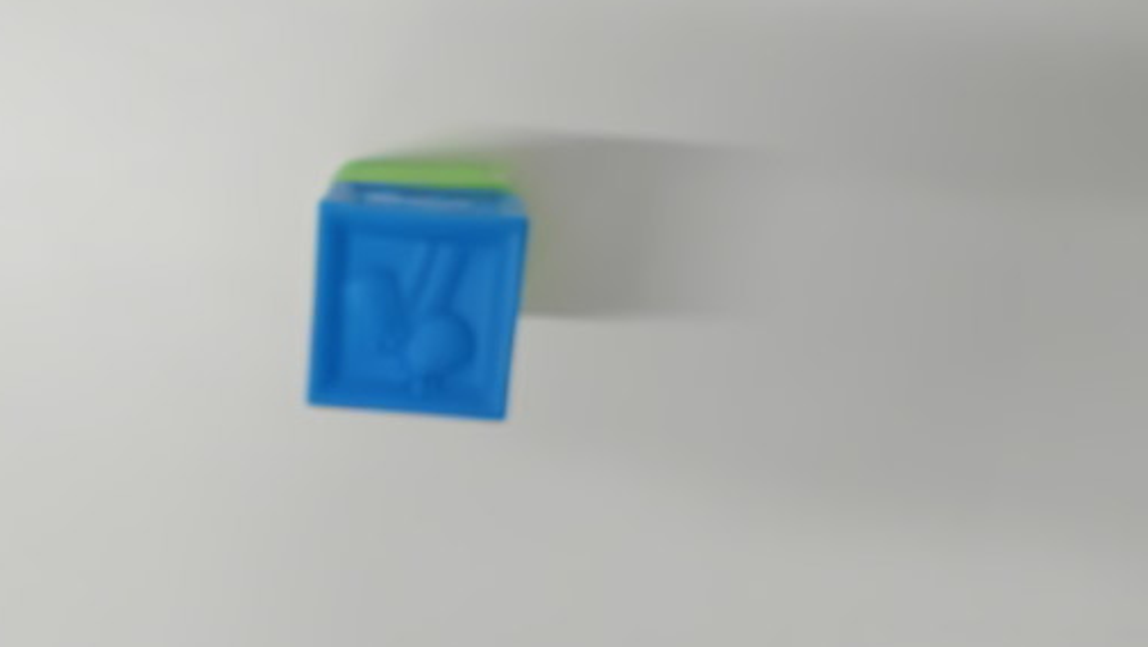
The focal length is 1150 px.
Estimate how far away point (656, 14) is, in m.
0.37
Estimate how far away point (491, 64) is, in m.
0.37
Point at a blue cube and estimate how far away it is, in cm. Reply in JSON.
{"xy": [418, 264], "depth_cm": 29.4}
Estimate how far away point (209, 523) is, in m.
0.42
